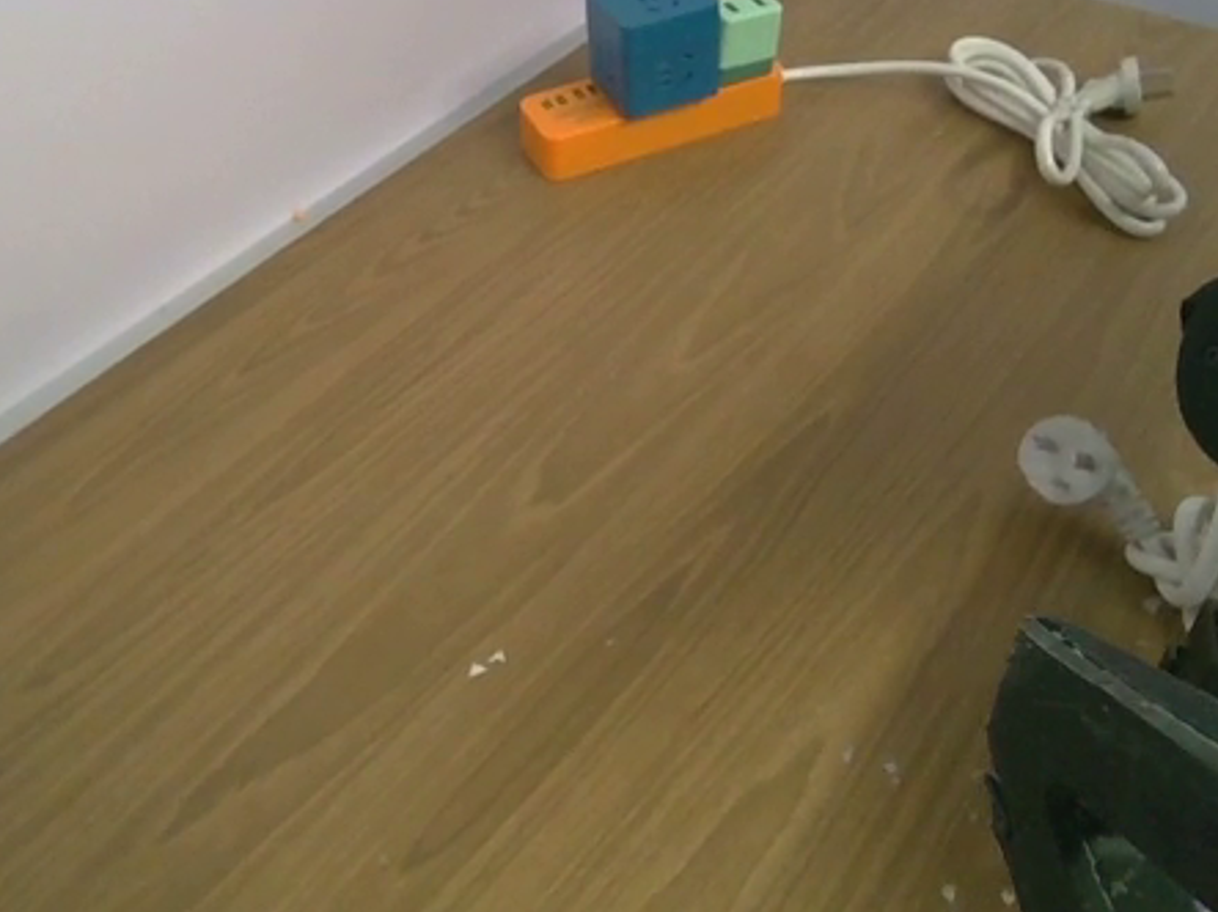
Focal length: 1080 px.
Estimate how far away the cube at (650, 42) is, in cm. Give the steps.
Real size ≈ 7.2 cm
Edges: (589, 42), (718, 42)
Size in pixels = 718 - 589 = 129 px
Depth = focal length * real size / size in pixels = 1080 * 7.2 / 129 = 60.3 cm
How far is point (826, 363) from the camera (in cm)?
51.5
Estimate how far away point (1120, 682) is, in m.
0.08
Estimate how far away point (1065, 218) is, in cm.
57.5
